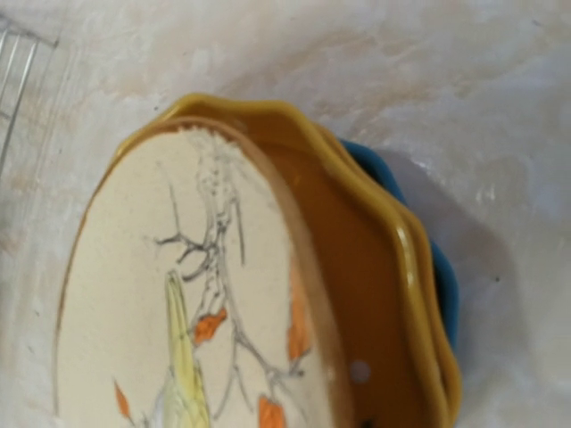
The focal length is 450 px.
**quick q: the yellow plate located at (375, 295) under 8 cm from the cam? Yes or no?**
No

